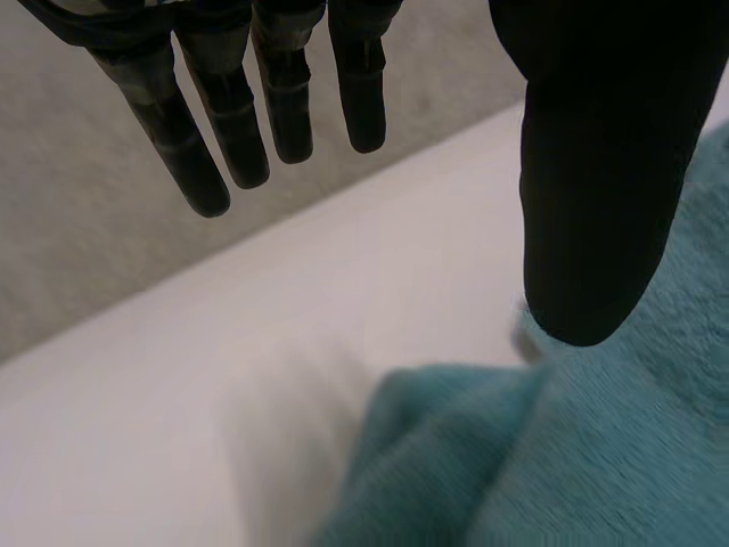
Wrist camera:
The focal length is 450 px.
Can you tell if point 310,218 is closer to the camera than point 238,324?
No.
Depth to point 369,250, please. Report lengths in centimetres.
~46.9 centimetres.
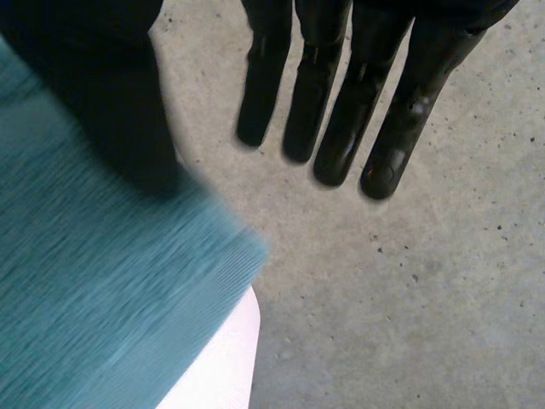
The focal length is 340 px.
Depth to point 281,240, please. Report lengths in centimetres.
~52.3 centimetres.
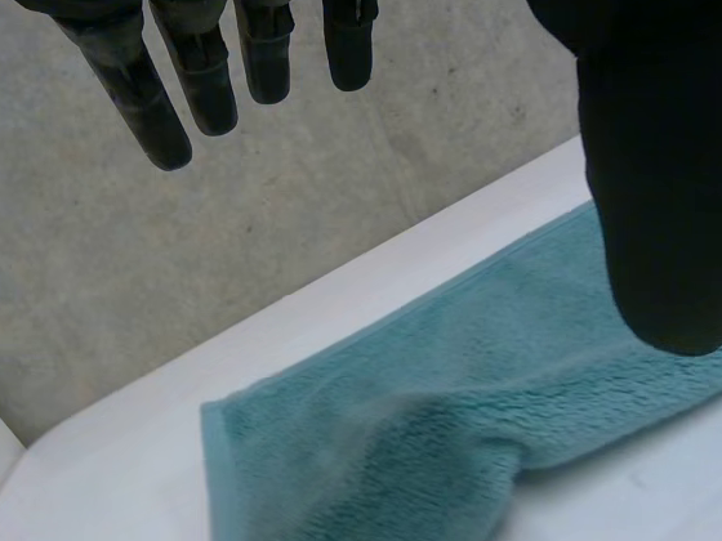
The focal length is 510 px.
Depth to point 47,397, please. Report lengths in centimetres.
~60.5 centimetres.
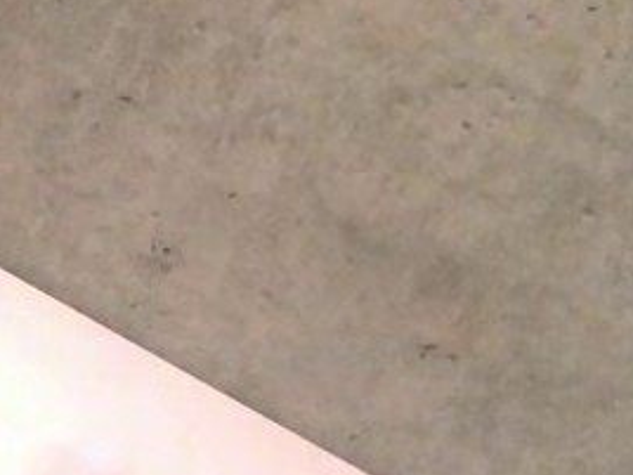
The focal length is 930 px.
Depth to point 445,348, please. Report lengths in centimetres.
~70.7 centimetres.
